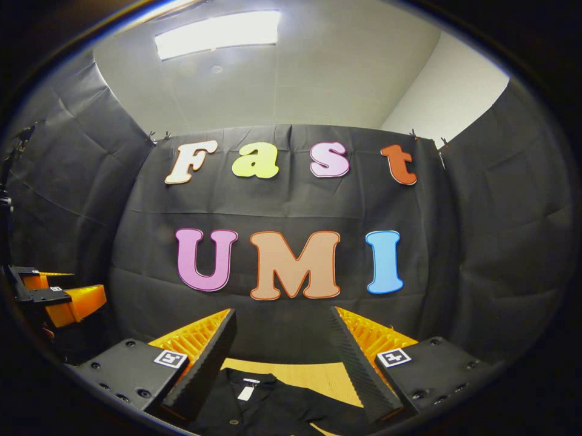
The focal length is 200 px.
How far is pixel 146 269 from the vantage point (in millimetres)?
726

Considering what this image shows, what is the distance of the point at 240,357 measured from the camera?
618 mm

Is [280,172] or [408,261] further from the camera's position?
[280,172]

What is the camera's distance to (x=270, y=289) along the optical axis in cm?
73.0

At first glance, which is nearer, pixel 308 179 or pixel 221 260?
pixel 221 260

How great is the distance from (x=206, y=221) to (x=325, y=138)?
78.8cm

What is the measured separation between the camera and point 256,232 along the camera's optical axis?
0.811 metres

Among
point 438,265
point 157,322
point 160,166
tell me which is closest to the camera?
point 157,322

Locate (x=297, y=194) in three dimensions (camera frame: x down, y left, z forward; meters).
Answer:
(-0.123, -0.032, 0.885)

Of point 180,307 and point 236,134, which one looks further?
point 236,134

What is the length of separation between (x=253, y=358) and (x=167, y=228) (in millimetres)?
773

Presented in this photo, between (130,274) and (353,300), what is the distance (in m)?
1.055

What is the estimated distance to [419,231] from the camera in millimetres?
799

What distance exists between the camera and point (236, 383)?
0.419m

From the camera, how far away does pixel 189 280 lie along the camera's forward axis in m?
0.726

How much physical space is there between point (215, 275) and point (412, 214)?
94.8 cm

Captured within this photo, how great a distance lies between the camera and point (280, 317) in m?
0.691

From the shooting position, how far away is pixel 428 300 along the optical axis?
674mm

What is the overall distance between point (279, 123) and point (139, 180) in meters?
1.834

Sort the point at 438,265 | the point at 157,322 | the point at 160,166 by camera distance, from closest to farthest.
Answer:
the point at 157,322 < the point at 438,265 < the point at 160,166

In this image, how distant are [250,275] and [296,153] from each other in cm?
70.3

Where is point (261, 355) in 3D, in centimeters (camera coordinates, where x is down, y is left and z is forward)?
(63.3, 11.3, 62.6)

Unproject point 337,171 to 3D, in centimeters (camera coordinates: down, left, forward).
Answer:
(-26.2, -22.5, 93.0)
